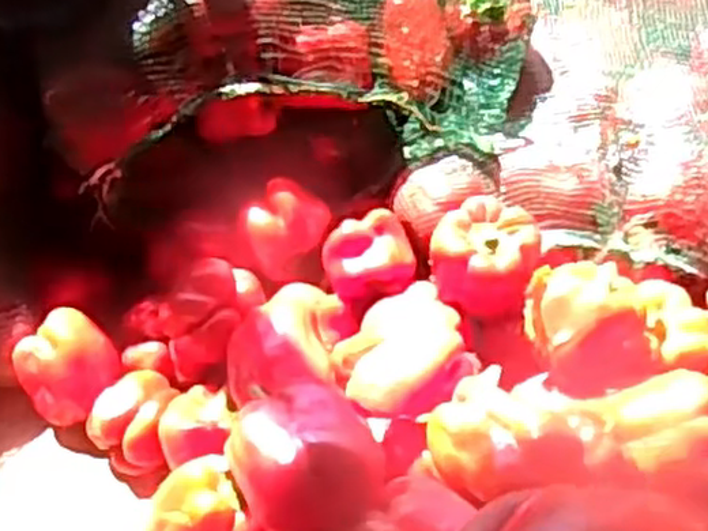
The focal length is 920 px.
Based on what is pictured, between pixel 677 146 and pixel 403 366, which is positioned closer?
pixel 403 366

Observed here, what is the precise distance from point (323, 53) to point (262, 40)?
2.52 inches

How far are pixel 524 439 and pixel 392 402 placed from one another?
0.128 m

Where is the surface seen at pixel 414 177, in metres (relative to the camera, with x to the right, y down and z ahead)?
(0.063, -0.092, 0.972)

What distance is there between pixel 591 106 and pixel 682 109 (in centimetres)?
11.3

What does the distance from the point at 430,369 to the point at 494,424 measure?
0.101m

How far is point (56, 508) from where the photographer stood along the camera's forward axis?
917 millimetres

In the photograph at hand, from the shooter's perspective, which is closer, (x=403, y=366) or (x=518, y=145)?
(x=403, y=366)

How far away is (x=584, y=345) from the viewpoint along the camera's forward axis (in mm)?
811

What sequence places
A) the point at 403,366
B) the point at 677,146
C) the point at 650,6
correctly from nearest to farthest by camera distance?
1. the point at 403,366
2. the point at 677,146
3. the point at 650,6

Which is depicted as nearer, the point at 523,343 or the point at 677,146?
the point at 523,343

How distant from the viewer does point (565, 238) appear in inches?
38.05

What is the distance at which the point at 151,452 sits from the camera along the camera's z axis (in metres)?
0.866

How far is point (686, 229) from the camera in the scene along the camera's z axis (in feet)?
3.077

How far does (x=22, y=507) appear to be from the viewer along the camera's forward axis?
36.00 inches

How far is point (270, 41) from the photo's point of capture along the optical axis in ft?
2.956

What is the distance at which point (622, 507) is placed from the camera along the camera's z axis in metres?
0.356

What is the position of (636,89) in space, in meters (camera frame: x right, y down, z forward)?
(0.306, -0.191, 1.015)

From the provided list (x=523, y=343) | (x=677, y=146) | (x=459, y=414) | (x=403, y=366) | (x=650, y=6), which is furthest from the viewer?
(x=650, y=6)

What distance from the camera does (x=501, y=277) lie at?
844 mm

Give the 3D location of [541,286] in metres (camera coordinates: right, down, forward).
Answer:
(0.168, 0.019, 0.840)

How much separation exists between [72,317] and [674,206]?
1.984 feet

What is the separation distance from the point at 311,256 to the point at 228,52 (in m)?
0.219
